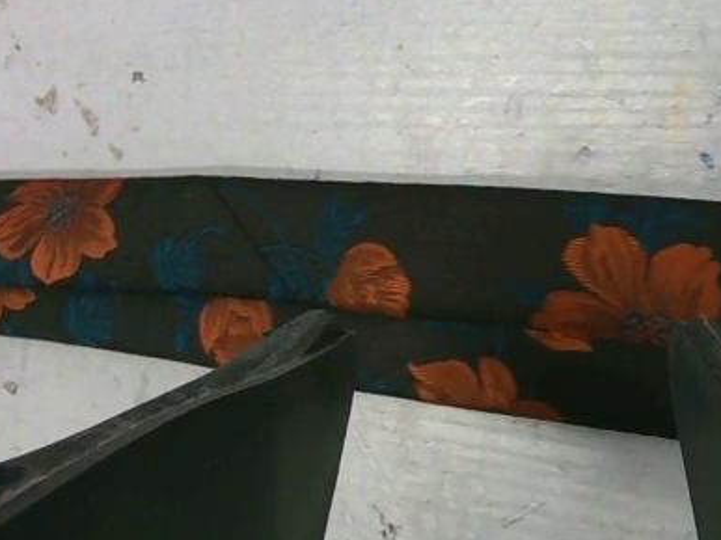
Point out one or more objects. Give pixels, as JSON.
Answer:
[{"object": "tie", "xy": [524, 261]}]

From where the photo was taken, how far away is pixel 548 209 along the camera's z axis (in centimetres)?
19.0

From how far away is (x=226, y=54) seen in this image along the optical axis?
23.1cm

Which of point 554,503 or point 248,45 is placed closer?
point 554,503

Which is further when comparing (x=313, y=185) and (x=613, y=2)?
(x=313, y=185)

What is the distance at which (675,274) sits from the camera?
0.567 ft

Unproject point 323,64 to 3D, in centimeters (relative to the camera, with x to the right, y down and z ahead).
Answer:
(-0.9, -5.5, 21.8)

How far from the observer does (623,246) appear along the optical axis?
17.9 cm

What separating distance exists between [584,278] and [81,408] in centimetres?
15.8

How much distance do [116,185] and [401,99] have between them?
0.286ft

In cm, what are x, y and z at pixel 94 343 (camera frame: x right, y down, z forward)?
(-7.4, 2.1, 25.3)

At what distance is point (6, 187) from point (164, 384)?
0.074 m

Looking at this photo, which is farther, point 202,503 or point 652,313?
point 652,313

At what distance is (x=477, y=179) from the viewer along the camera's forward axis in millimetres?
200

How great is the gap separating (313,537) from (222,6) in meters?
0.154

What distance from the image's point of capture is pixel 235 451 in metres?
0.097

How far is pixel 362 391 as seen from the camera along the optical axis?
0.217 metres

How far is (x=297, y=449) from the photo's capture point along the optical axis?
12.1 centimetres
